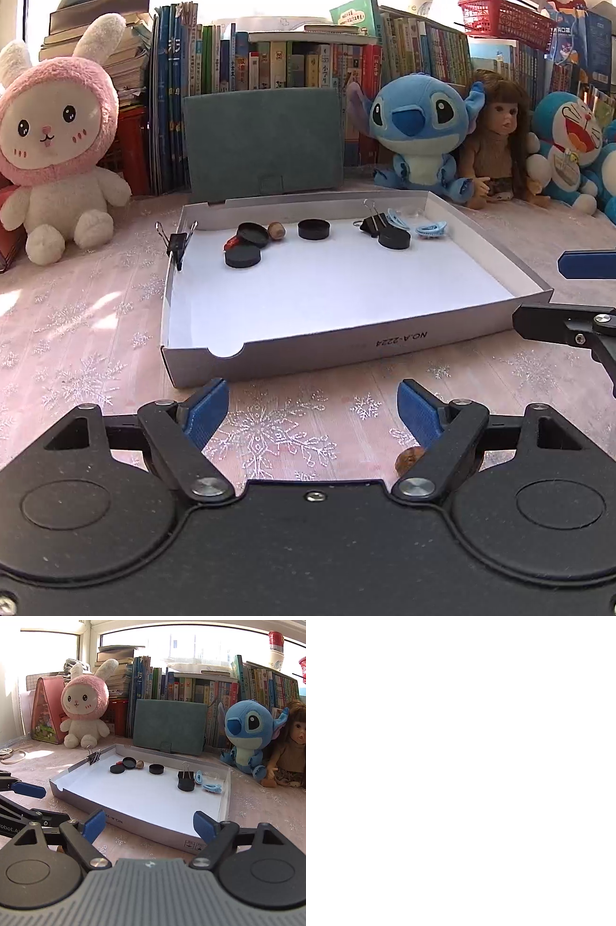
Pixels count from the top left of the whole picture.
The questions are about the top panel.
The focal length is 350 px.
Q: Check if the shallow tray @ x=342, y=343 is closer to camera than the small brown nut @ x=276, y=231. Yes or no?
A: Yes
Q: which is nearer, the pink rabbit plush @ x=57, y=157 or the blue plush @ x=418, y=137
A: The pink rabbit plush sits closer.
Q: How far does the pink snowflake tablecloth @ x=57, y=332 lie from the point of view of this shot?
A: Somewhere near 240 mm.
